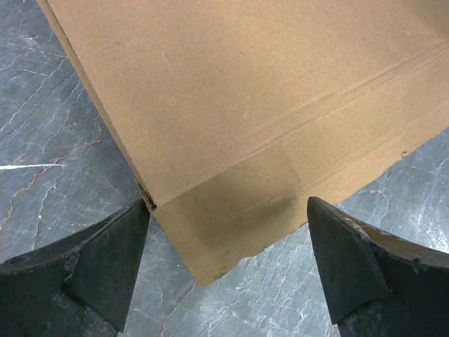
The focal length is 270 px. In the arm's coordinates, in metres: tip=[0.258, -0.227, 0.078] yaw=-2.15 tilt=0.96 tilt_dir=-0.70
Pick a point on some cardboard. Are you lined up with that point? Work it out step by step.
Cardboard: at (247, 108)
Where the gripper would land if lowered straight down: (224, 203)
Offset right in the image ~ 0.009 m
Offset up in the image ~ 0.048 m
Image right, in the arm's axes = (cos(yaw), sin(yaw)) = (cos(-2.15), sin(-2.15)) = (-0.547, -0.837)
Image up, in the arm's axes = (-sin(yaw), cos(yaw)) = (0.837, -0.547)
Move = offset right * image right + offset up * image up = 0.009 * (-0.547, -0.837) + 0.048 * (0.837, -0.547) = (0.035, -0.034) m
New position = tip + move = (0.258, -0.227) + (0.035, -0.034) = (0.293, -0.261) m
Distance to move = sqrt(0.035**2 + (-0.034)**2) = 0.049 m
Lined up (within 0.02 m)? 0.049 >= 0.02, so no
